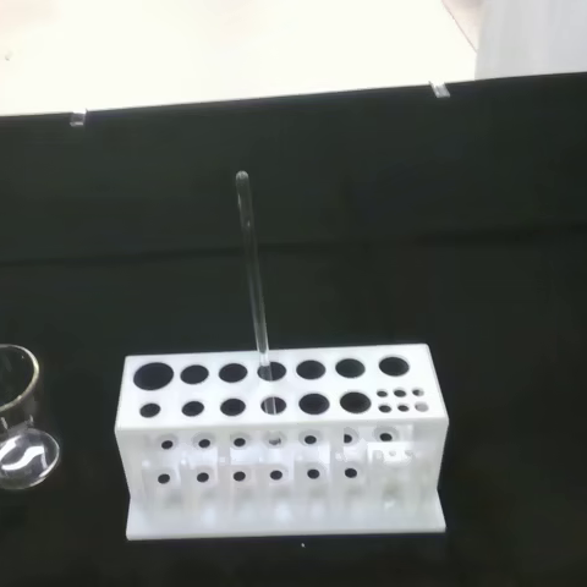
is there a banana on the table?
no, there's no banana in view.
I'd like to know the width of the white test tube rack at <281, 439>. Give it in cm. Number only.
13.3
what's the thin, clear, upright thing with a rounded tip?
a glass rod
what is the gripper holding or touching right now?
no gripper is visible, and nothing appears to be held.
